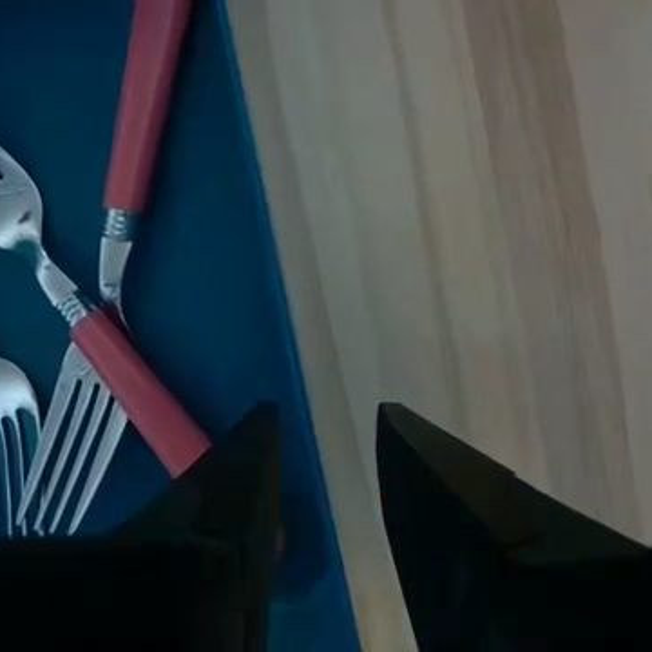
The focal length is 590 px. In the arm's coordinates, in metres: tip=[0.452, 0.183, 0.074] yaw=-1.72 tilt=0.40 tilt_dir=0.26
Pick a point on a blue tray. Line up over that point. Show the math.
Blue tray: at (22, 60)
Spot straight below the gripper: (365, 394)
Gap right in the picture ~ -0.111 m
Gap up in the picture ~ 0.112 m
Picture right, in the arm's axes = (cos(yaw), sin(yaw)) = (cos(-1.72), sin(-1.72)) = (-0.149, -0.989)
Picture up, in the arm's axes = (-sin(yaw), cos(yaw)) = (0.989, -0.149)
Move = gap right * picture right + gap up * picture up = -0.111 * (-0.149, -0.989) + 0.112 * (0.989, -0.149) = (0.127, 0.093) m
New position = tip + move = (0.452, 0.183) + (0.127, 0.093) = (0.579, 0.276) m
Distance to move = sqrt(0.127**2 + 0.093**2) = 0.157 m
Lined up already (within 0.02 m)? 0.157 >= 0.02, so no
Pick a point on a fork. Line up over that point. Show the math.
Fork: at (2, 401)
Spot straight below the gripper: (365, 394)
Gap right in the picture ~ -0.118 m
Gap up in the picture ~ -0.002 m
Picture right, in the arm's axes = (cos(yaw), sin(yaw)) = (cos(-1.72), sin(-1.72)) = (-0.149, -0.989)
Picture up, in the arm's axes = (-sin(yaw), cos(yaw)) = (0.989, -0.149)
Move = gap right * picture right + gap up * picture up = -0.118 * (-0.149, -0.989) + (-0.002) * (0.989, -0.149) = (0.016, 0.117) m
New position = tip + move = (0.452, 0.183) + (0.016, 0.117) = (0.468, 0.300) m
Distance to move = sqrt(0.016**2 + 0.117**2) = 0.118 m
Lined up already (within 0.02 m)? 0.118 >= 0.02, so no
